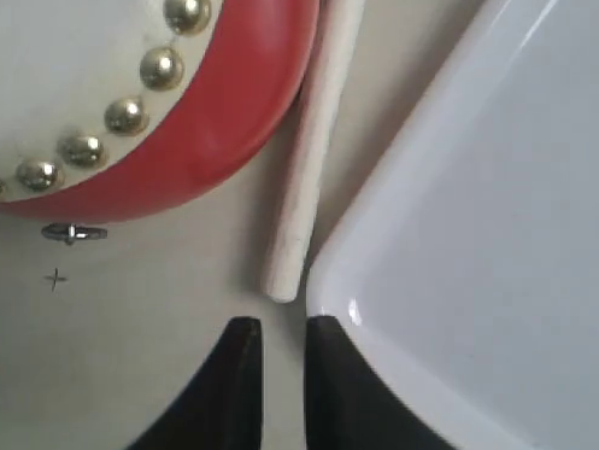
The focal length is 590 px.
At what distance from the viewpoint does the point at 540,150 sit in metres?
0.194

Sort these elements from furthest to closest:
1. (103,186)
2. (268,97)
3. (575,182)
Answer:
(575,182) > (268,97) > (103,186)

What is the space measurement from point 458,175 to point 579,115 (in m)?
0.041

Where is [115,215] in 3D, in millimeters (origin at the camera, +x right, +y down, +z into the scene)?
(-51, -3, 162)

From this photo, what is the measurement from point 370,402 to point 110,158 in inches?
3.17

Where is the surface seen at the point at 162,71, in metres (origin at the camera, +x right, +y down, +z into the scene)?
(-0.029, -0.032, 0.123)

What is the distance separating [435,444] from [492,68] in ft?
0.482

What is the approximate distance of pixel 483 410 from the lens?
20.7 cm

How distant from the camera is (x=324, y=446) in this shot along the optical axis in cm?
9.2

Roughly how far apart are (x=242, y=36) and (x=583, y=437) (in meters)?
0.167

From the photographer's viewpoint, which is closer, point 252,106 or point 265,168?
point 252,106

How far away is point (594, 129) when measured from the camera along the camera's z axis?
191 mm

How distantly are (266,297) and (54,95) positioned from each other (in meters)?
0.122

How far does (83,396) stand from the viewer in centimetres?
24.8

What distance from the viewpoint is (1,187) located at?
134mm

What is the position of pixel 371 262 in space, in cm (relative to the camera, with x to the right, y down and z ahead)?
(2.5, 1.3, 20.7)

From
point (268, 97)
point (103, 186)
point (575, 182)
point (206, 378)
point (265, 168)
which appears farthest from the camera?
point (265, 168)

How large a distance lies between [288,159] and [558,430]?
12.7cm

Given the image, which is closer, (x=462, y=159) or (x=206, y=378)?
(x=206, y=378)

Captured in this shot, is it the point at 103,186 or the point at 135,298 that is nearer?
the point at 103,186

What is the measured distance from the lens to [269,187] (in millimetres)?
220

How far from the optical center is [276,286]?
21.6 centimetres

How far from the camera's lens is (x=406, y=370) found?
211 mm
